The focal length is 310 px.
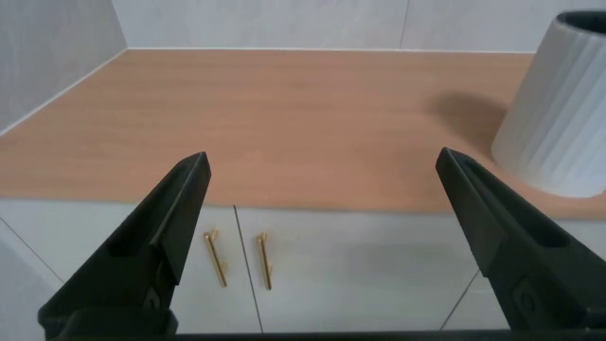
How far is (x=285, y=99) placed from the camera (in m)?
0.643

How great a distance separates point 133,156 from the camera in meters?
0.487

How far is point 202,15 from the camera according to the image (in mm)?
838

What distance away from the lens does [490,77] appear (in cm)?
73.8

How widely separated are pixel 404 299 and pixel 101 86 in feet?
2.669

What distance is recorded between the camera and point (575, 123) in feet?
1.169

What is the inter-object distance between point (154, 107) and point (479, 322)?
0.840m

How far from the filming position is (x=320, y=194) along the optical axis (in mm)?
419

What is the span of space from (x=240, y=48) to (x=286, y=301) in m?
0.704

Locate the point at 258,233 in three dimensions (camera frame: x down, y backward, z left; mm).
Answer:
(92, -480, 68)

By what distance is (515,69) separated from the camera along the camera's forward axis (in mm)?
773

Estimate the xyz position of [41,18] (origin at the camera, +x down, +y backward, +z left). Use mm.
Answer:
(-320, -615, 533)

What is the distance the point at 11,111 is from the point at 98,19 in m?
0.338

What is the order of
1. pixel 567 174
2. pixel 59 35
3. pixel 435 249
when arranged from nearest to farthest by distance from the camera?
pixel 567 174
pixel 435 249
pixel 59 35

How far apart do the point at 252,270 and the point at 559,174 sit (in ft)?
1.636

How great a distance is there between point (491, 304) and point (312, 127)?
0.510m

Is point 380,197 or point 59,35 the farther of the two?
point 59,35

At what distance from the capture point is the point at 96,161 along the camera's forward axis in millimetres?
480

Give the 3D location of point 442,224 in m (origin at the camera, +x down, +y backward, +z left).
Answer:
(0.071, -0.438, -0.204)

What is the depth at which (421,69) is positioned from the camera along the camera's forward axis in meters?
0.782

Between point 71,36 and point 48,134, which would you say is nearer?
point 48,134

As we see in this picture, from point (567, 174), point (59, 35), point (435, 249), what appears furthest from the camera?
point (59, 35)

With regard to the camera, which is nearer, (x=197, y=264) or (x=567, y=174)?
(x=567, y=174)
